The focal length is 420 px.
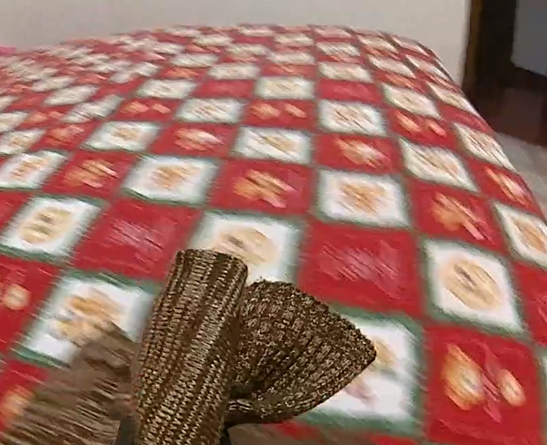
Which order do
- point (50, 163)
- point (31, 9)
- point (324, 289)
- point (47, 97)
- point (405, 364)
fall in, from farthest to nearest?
point (31, 9), point (47, 97), point (50, 163), point (324, 289), point (405, 364)

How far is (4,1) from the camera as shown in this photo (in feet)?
5.045

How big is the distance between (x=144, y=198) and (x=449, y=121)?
0.447 metres

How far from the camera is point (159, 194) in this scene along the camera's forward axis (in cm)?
40.6

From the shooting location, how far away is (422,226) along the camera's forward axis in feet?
1.218

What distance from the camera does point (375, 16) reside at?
1803mm

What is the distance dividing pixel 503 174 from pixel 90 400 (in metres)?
0.508

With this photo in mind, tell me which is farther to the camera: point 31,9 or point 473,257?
point 31,9

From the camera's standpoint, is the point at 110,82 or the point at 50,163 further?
the point at 110,82

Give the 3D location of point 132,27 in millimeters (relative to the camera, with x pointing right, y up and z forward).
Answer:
(-592, 960, 1785)

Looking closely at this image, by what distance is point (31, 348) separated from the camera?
254 mm

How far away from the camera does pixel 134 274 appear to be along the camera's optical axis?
0.317m

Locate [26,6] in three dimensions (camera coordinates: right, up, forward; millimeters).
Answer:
(-1061, 1118, 1590)

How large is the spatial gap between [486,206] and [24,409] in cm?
45.5

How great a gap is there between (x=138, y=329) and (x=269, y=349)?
0.175m

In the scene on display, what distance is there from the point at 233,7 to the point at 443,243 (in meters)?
1.783

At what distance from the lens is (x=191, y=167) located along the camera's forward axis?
1.465 feet

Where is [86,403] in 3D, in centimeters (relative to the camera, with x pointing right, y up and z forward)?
(-11.3, -10.9, 22.2)

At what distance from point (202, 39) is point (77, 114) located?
19.60 inches

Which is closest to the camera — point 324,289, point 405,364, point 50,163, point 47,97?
point 405,364

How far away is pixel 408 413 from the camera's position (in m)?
0.227

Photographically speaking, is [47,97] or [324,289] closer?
[324,289]

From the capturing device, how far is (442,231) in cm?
36.9
